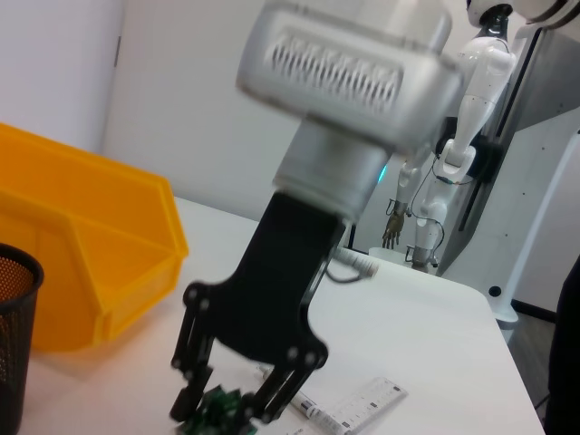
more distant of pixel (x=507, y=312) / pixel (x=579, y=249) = pixel (x=579, y=249)
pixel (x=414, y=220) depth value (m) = 2.5
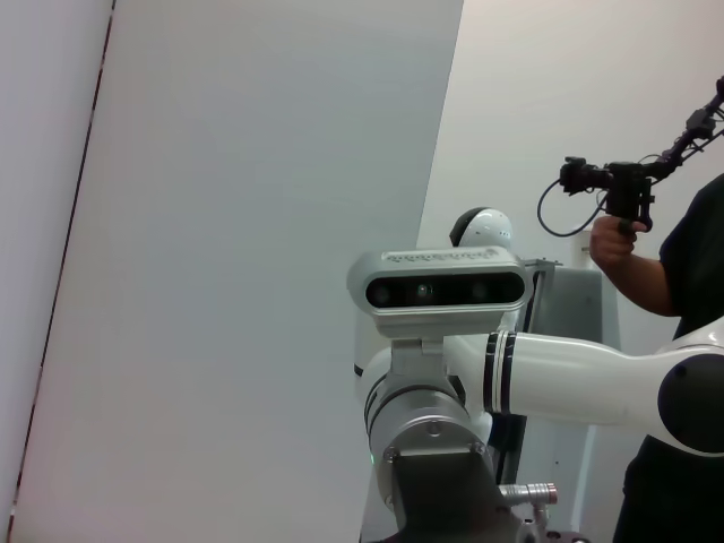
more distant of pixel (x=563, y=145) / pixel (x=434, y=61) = pixel (x=563, y=145)
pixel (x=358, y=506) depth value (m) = 0.8
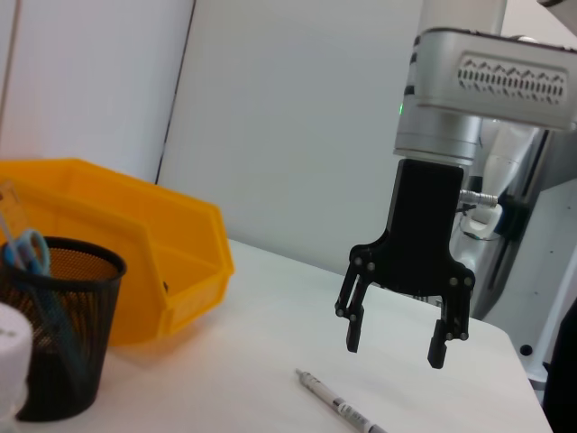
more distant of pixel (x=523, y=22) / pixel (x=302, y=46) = pixel (x=523, y=22)
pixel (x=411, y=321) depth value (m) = 0.8
